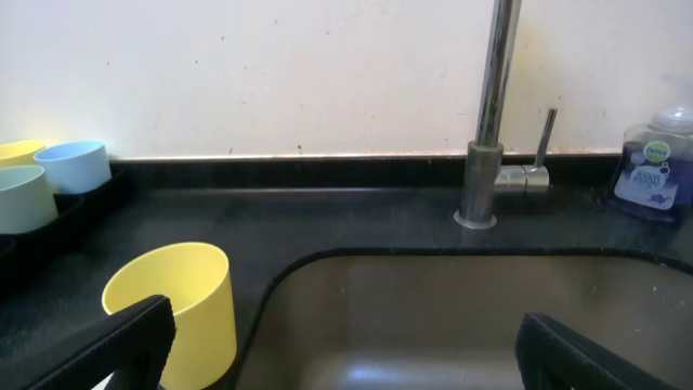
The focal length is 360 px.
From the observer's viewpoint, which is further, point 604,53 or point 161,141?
point 161,141

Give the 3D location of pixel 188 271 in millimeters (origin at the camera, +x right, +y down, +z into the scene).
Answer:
(-118, 55, 269)

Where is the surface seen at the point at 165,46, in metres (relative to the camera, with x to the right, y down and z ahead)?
(-0.228, -0.193, 0.447)

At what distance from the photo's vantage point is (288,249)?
386mm

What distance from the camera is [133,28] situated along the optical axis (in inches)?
17.30

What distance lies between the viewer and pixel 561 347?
7.9 centimetres

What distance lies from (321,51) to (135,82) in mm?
252

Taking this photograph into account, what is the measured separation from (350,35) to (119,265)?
0.370 meters

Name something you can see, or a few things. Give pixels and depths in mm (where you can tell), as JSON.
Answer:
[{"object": "sink", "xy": [455, 314], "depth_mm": 346}, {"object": "yellow cup", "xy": [178, 298]}]

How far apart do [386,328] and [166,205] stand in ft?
1.146

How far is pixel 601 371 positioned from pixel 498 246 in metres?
0.323

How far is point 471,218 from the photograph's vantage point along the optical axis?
0.407m

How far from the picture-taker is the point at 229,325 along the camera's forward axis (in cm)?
24.8

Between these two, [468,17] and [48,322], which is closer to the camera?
[48,322]

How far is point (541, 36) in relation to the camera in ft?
1.386

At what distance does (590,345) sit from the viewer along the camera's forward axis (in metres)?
0.075

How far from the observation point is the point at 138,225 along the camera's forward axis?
0.449 m

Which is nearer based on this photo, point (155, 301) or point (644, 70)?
point (155, 301)
